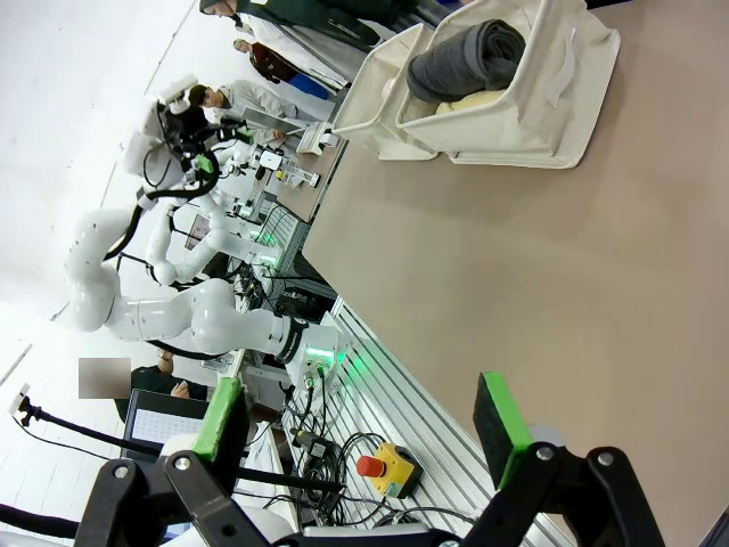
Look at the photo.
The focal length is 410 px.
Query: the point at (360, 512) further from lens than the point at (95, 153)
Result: No.
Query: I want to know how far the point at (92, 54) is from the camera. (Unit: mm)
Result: 3820 millimeters.
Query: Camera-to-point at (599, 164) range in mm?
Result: 385 millimeters.
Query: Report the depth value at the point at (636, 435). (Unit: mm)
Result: 268 millimeters.
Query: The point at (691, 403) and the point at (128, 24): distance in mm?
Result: 5981 millimeters.
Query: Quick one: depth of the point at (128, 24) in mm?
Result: 3913 millimeters.
